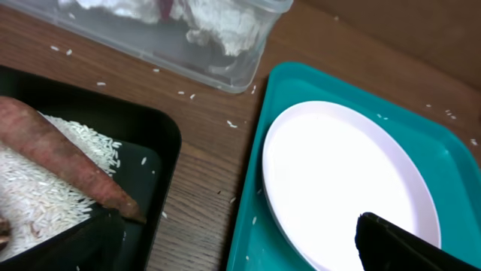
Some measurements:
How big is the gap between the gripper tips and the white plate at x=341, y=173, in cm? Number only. 18.5
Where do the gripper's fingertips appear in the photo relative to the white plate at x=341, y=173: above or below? below
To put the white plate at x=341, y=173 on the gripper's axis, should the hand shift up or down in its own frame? down
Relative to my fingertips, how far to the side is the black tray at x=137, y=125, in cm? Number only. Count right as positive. -7.6
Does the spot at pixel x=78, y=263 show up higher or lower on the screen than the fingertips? lower
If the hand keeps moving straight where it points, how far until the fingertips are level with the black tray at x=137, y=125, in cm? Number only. 9.5
